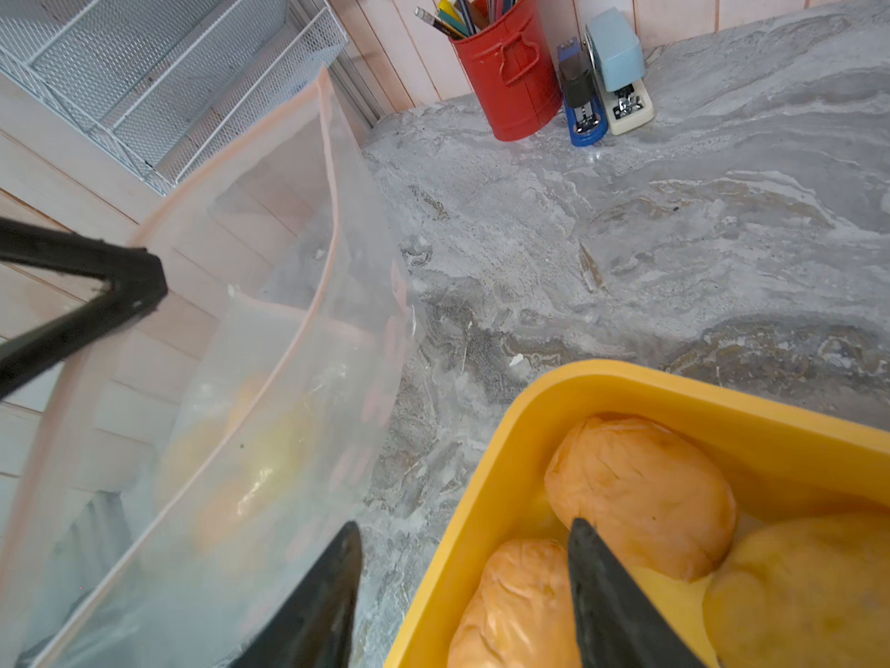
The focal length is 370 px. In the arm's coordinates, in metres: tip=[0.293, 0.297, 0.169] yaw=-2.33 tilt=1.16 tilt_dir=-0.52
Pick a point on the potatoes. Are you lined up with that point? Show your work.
Potatoes: at (643, 491)
Spot straight below the gripper: (606, 588)
Offset right in the picture: about 0.035 m
Offset up in the picture: about 0.029 m
Picture right, in the arm's axes = (cos(yaw), sin(yaw)) = (cos(-2.33), sin(-2.33)) = (-0.688, -0.725)
Picture up, in the arm's axes = (-sin(yaw), cos(yaw)) = (0.725, -0.688)
Move = offset right * picture right + offset up * picture up = 0.035 * (-0.688, -0.725) + 0.029 * (0.725, -0.688) = (-0.003, -0.045) m
Target = tip + move = (0.293, 0.297) + (-0.003, -0.045) = (0.290, 0.252) m
Length of the move = sqrt((-0.003)^2 + (-0.045)^2) = 0.045 m
Lined up (within 0.02 m)? 0.045 >= 0.02, so no
